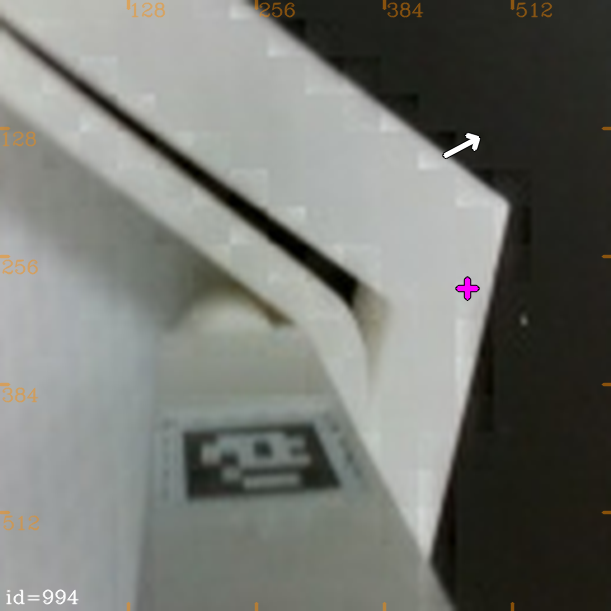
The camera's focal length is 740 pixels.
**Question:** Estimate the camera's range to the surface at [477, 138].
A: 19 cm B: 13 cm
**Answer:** A: 19 cm

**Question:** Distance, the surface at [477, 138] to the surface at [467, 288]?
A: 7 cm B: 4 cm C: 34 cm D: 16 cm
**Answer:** B: 4 cm

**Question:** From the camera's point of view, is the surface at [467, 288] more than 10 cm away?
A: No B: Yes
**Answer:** B: Yes

